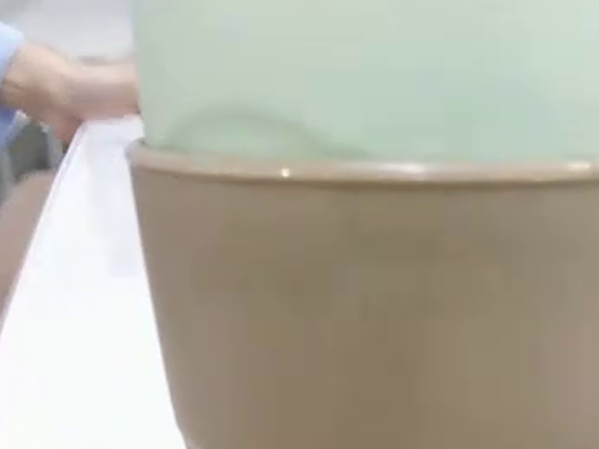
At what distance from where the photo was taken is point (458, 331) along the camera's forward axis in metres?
0.062

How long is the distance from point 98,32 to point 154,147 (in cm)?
210.7

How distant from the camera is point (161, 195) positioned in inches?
2.76

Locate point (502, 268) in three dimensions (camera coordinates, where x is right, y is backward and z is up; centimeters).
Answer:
(2.0, -6.0, -0.4)

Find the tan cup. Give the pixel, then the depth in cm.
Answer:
(403, 369), 6.3 cm

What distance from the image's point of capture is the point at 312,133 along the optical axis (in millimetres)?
63

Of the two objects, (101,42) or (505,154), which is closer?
(505,154)

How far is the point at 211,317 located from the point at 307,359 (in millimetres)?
12

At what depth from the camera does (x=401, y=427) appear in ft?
0.215

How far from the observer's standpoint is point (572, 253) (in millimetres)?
60

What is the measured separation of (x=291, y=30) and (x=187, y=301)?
0.108ft

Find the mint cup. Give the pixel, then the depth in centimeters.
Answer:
(403, 4), 5.7 centimeters

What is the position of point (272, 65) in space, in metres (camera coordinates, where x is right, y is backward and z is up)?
(-0.003, -0.063, 0.016)

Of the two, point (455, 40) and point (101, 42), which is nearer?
point (455, 40)

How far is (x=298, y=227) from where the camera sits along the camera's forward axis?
0.061 metres

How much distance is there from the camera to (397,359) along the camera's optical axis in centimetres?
6.3

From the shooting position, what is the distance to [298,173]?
0.060 meters

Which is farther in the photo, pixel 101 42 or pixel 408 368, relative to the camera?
pixel 101 42

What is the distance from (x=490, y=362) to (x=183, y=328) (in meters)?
0.036
